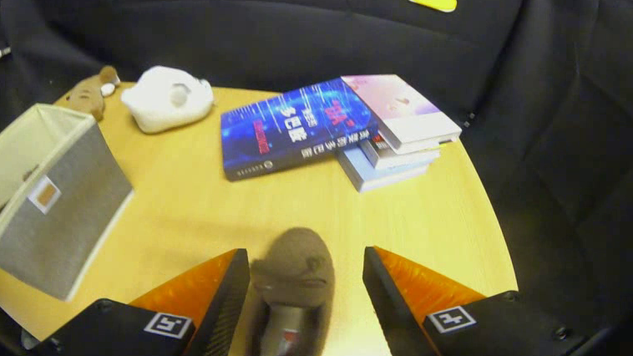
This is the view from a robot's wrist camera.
Query: Please, the length of the blue book at (282, 131) (inches)? Leave out the unit.
Result: 10.3
Query: Give the depth of the blue book at (282, 131) relative to the camera. Use inches. Leave out the unit.
Result: 18.1
